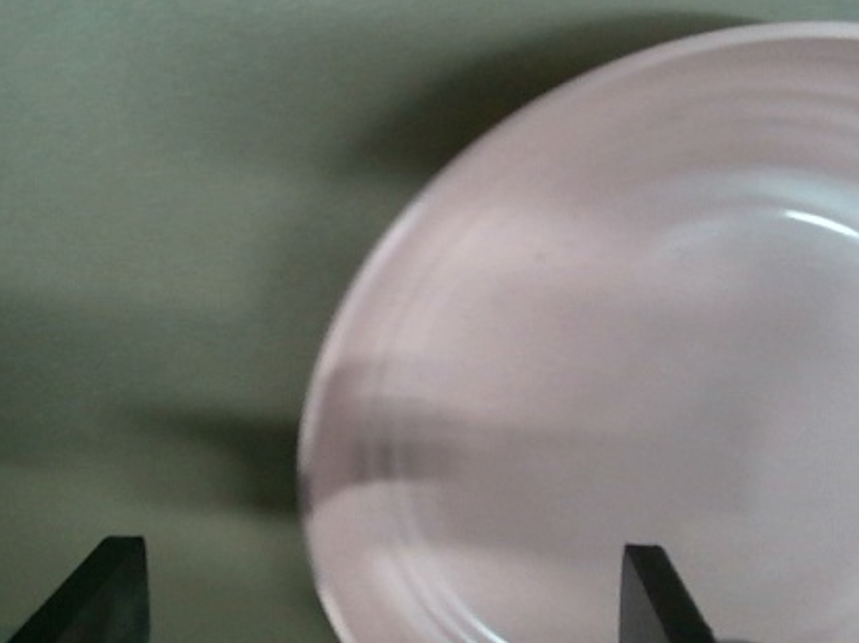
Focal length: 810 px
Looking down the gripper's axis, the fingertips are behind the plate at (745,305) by 1.1 in.
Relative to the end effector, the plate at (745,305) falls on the right.
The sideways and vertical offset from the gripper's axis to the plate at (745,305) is 3.2 in right and 2.2 in up.
